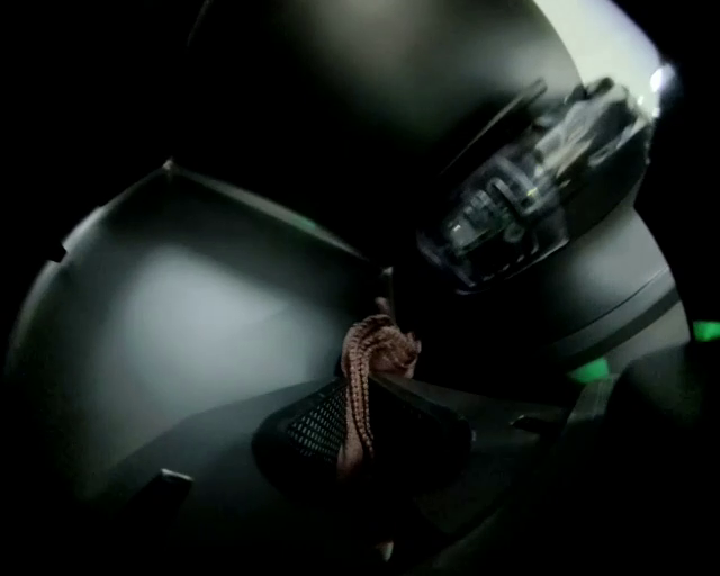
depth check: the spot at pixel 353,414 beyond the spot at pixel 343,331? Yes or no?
no
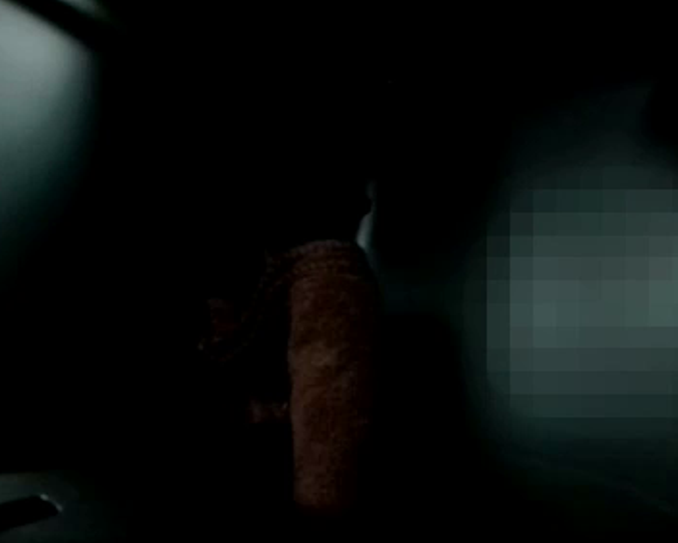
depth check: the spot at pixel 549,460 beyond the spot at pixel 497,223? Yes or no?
no
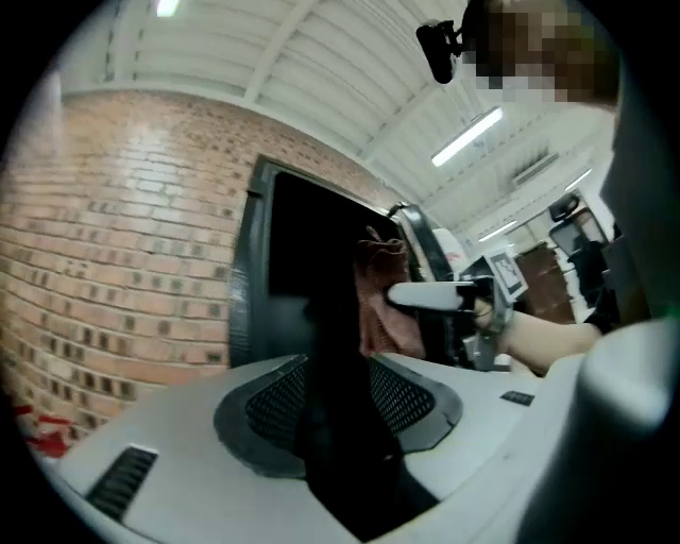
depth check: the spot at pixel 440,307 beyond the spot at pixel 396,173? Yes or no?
no
